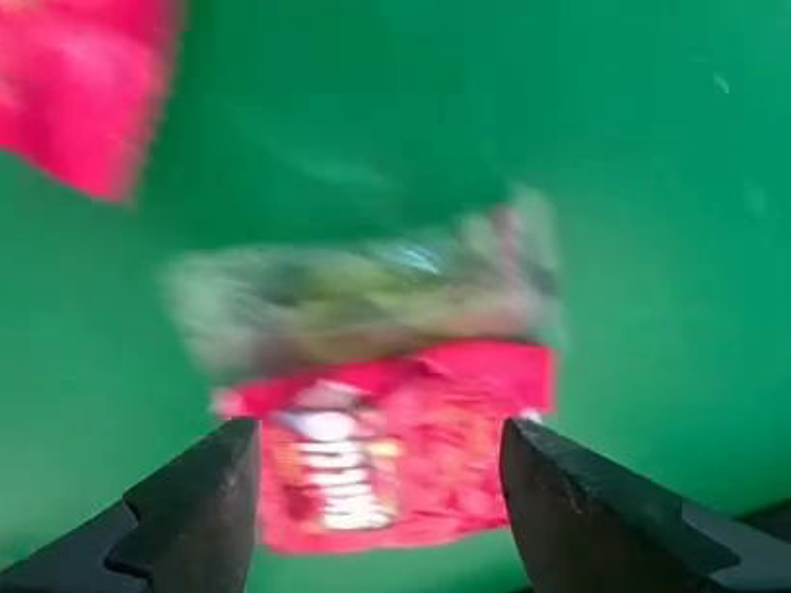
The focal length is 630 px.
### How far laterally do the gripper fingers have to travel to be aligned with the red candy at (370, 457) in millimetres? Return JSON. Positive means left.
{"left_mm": 3}

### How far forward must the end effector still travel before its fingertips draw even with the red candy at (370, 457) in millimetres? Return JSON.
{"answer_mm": 38}

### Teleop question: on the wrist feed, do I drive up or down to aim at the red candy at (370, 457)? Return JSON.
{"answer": "down"}

